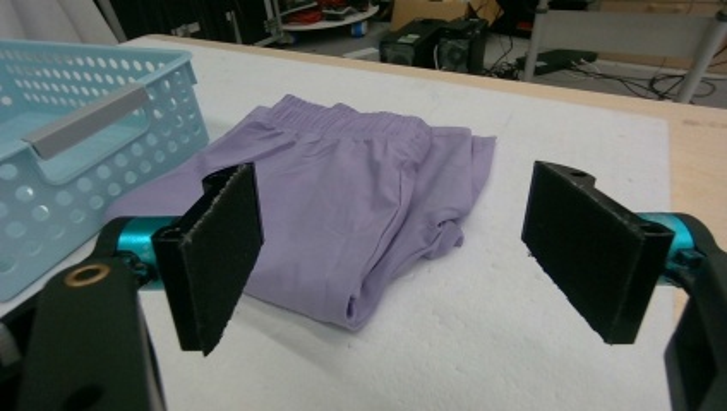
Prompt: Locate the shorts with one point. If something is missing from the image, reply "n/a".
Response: column 350, row 196

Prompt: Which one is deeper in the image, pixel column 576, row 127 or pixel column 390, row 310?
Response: pixel column 576, row 127

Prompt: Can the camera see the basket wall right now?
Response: yes

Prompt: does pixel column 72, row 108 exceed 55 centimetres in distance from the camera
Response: no

